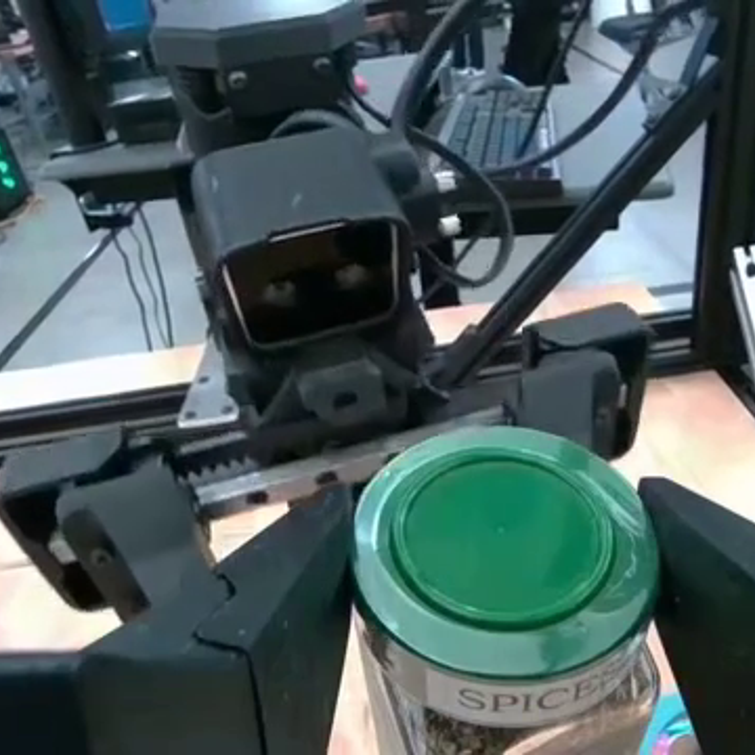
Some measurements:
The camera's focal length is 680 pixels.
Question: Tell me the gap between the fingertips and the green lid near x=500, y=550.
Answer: Close to 0.021 meters.

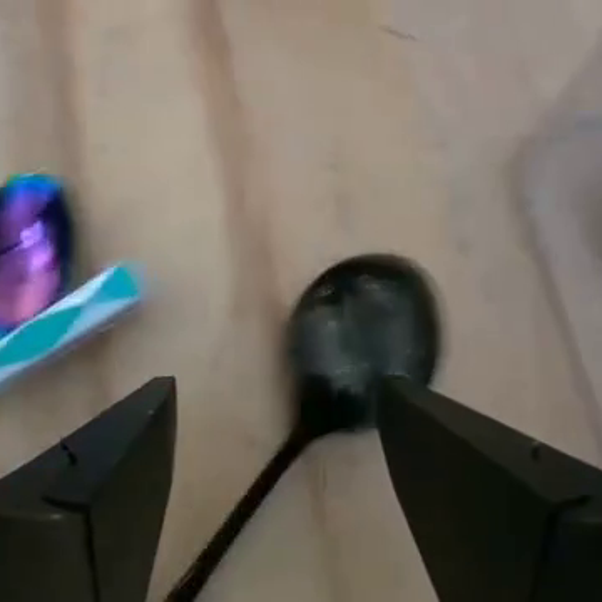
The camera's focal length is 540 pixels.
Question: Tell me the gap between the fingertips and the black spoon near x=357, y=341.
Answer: Close to 0.039 meters.

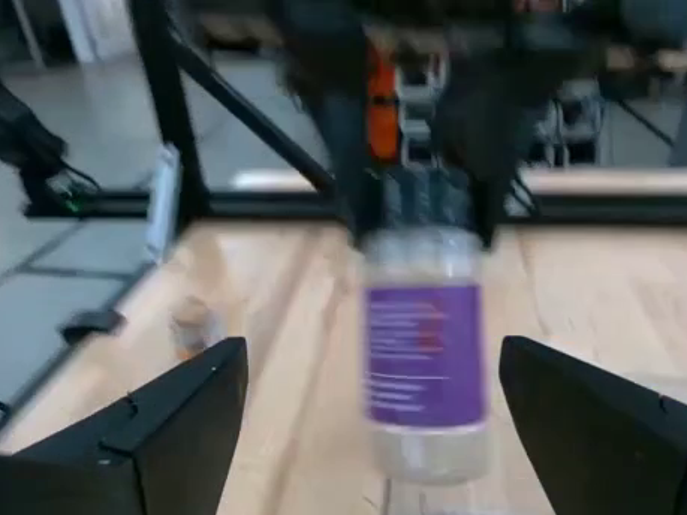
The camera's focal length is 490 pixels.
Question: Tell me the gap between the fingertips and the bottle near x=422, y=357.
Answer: Close to 0.065 meters.

